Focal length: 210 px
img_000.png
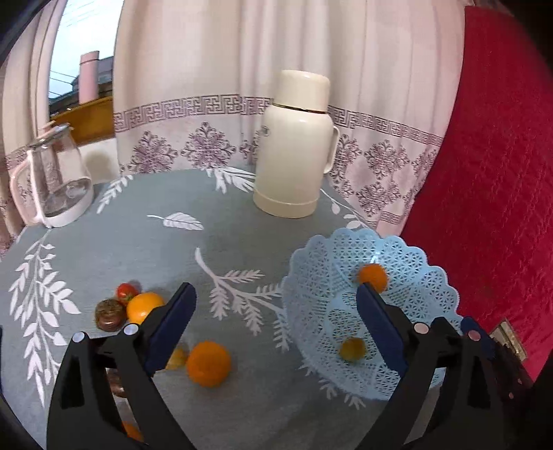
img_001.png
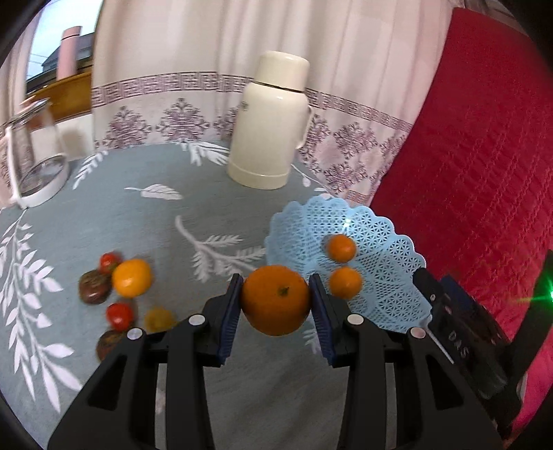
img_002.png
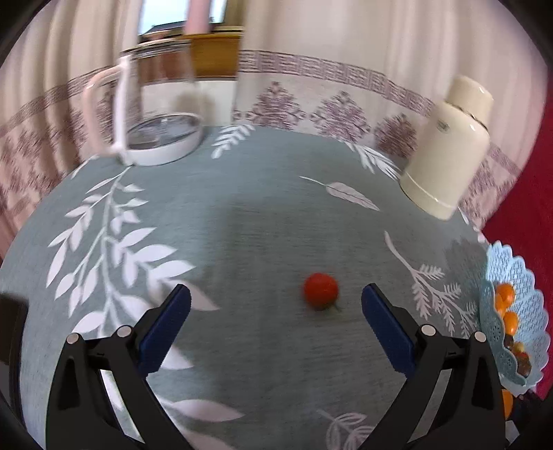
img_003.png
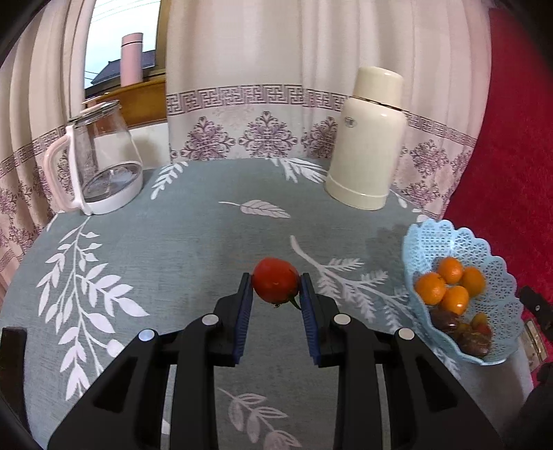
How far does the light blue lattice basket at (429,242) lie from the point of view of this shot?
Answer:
approximately 24.0 centimetres
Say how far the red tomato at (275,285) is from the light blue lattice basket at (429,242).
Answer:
approximately 25.1 centimetres
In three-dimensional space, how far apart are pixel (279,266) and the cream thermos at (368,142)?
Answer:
approximately 27.3 centimetres
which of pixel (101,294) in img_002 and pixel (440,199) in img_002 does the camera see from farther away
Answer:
pixel (440,199) in img_002
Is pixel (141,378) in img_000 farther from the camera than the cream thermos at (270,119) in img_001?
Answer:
no
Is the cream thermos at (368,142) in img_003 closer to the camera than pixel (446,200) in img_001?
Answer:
yes
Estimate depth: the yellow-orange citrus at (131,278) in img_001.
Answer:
approximately 16.8 centimetres
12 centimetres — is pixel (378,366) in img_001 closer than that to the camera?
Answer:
yes
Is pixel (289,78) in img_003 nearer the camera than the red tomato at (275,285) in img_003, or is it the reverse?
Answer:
the red tomato at (275,285) in img_003
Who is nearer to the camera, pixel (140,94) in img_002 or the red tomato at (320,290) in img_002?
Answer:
the red tomato at (320,290) in img_002
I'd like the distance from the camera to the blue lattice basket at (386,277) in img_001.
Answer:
approximately 26.3 centimetres
